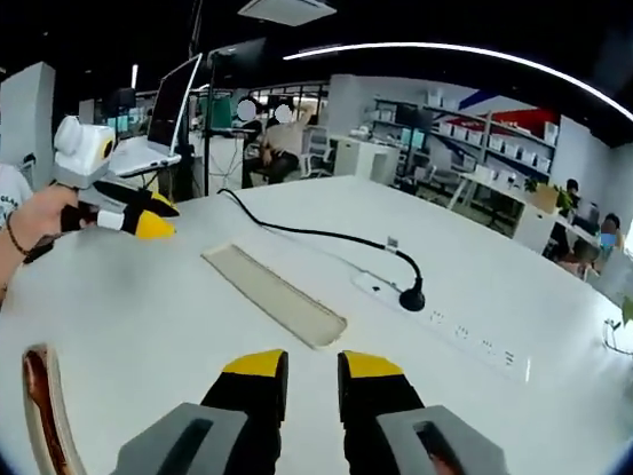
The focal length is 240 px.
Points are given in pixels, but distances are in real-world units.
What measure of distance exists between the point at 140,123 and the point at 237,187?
3.004m

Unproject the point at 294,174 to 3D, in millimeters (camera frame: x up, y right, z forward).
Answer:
(637, -219, 2376)

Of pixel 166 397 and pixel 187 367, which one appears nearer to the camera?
pixel 166 397

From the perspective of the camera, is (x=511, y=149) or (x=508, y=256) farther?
(x=511, y=149)

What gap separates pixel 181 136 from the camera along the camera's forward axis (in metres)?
0.531

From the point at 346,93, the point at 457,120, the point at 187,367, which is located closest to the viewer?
the point at 187,367

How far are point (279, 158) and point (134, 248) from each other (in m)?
2.106

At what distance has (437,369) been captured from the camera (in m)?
0.205

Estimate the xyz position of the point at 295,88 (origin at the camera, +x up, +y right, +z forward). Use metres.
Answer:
(3.898, -0.526, 5.439)

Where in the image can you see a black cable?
(346, 237)

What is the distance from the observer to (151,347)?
184 millimetres

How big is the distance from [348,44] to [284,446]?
15.647 feet

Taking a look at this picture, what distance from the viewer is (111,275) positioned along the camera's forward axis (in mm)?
259

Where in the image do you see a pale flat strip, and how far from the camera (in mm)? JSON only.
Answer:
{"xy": [273, 294], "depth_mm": 290}

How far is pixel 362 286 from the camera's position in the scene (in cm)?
32.4

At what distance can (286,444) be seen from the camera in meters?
0.132

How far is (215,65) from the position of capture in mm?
1348

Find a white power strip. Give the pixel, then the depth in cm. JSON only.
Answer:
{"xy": [443, 327], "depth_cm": 26.2}

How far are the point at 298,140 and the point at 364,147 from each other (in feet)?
3.556

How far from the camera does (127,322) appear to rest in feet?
0.660
